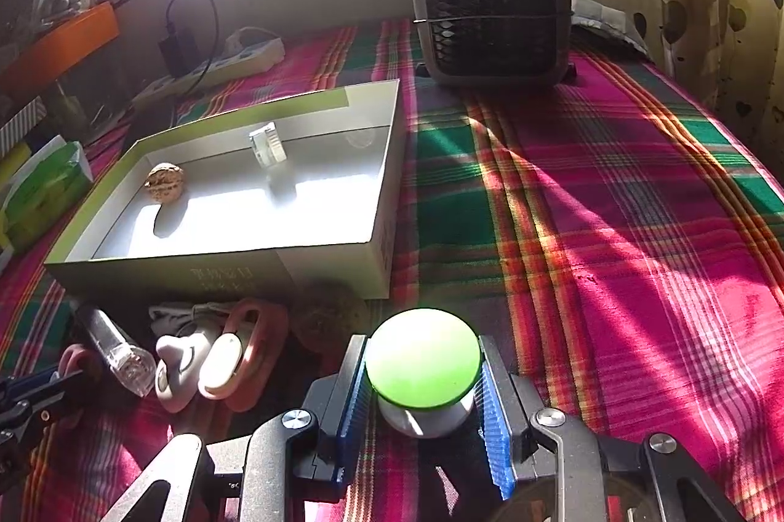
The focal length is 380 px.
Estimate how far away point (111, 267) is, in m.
0.15
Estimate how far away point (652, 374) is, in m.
0.12
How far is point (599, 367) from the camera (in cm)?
12.5
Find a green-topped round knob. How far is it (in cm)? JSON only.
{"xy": [423, 358], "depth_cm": 10.4}
